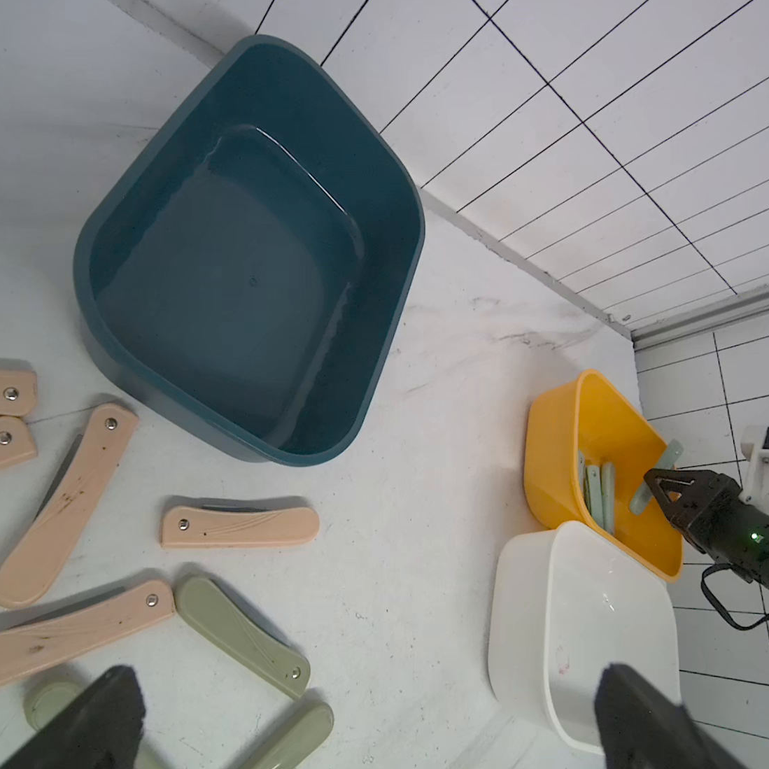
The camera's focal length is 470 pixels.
The olive knives lies to the gripper's left.
The estimated depth of the olive knives from the camera is 27 cm.
